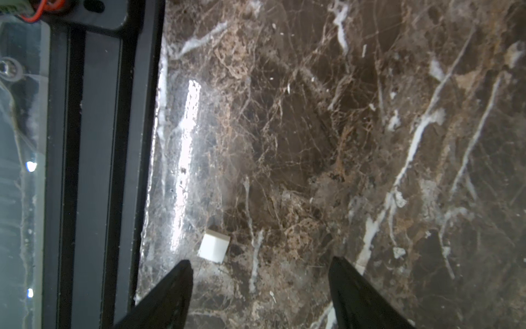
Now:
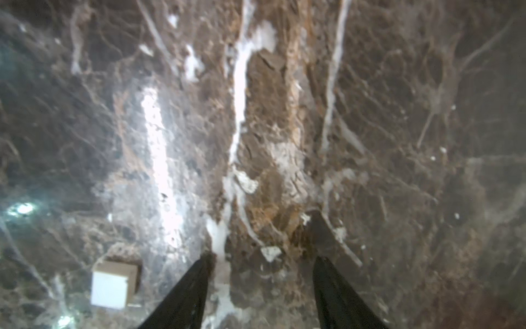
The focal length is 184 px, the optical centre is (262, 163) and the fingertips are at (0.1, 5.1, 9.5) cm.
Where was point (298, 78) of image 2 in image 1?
[450, 143]
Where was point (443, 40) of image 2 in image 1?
out of view
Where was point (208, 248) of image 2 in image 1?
[361, 237]
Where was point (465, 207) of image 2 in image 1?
out of view
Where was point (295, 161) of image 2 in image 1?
[433, 193]
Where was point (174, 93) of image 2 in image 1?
[378, 134]
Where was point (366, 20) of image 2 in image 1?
[498, 121]
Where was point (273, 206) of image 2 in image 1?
[410, 220]
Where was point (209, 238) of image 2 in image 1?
[364, 230]
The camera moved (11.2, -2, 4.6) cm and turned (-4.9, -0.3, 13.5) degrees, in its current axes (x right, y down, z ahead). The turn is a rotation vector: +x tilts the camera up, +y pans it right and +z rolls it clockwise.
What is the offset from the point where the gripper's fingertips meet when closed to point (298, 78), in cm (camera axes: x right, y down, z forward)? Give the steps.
Match in image 1: (450, 143)
Lens distortion: small
Corrected for the turn = (450, 143) rotated by (4.9, 0.3, -13.5) degrees = (444, 82)
Parallax in x = 444 - 298 = 146 px
Pixels from centre = 444 - 262 = 182 px
Depth = (focal length * move right - pixels from centre * move ahead) / parallax = (184 * 11.2 - 182 * 4.6) / 146 = (2060.8 - 837.2) / 146 = 1223.6 / 146 = 8.4 cm
Right of the camera ~ 1.6 cm
Down from the camera ~ -3.6 cm
From the fingertips = (right, down, depth) - fingertips = (1.6, -3.6, 8.4) - (0.1, 5.1, 9.5) = (1.5, -8.7, -1.1) cm
Between the fingers? no
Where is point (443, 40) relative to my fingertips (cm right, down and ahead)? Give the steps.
Match in image 1: out of view, so can't triangulate
Estimated depth ~ 8.6 cm
Right of the camera ~ 8.5 cm
Down from the camera ~ -5.4 cm
From the fingertips = (right, down, depth) - fingertips = (8.5, -5.4, 8.6) - (0.1, 5.1, 9.5) = (8.4, -10.5, -0.9) cm
Between the fingers? no
